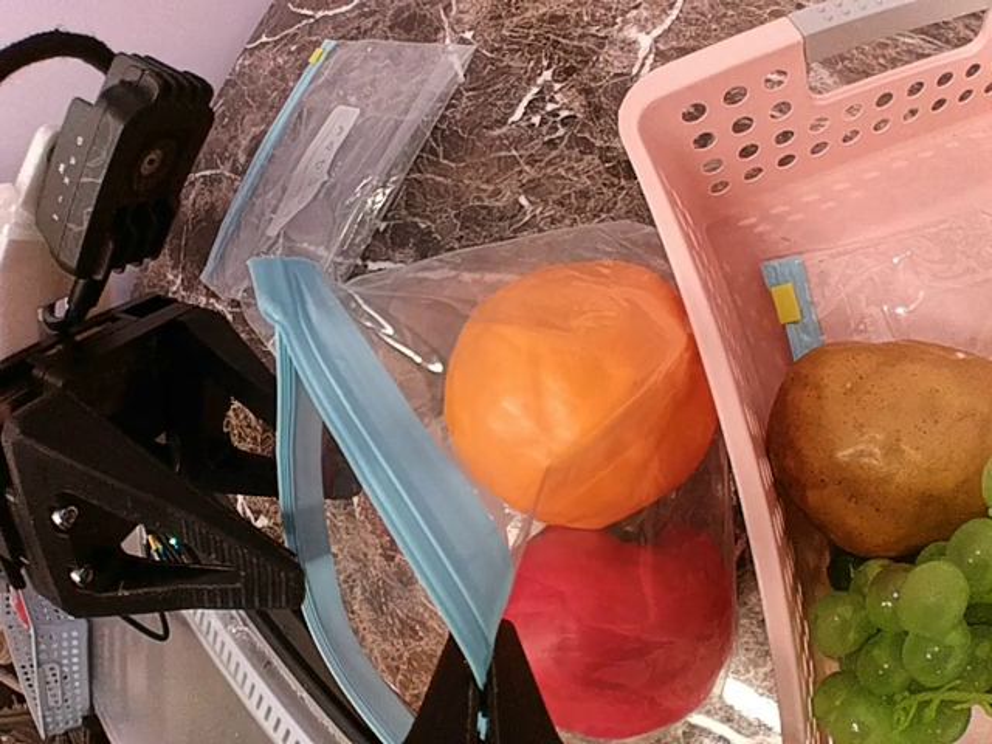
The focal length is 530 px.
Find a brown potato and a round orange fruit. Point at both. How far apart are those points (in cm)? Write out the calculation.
Brown potato: at (879, 427), depth ≈ 11.5 cm
Round orange fruit: at (580, 414), depth ≈ 12.3 cm
Gap across the image ≈ 8.5 cm
Depth gap = 12.3 - 11.5 = 0.8 cm
Distance = sqrt(gap across the image^2 + depth gap^2) = sqrt(8.5^2 + 0.8^2) = 8.5 cm
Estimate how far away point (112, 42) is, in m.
0.394
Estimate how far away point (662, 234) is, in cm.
12.9
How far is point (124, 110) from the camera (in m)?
0.086
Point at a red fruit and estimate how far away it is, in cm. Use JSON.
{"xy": [625, 623], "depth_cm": 12.3}
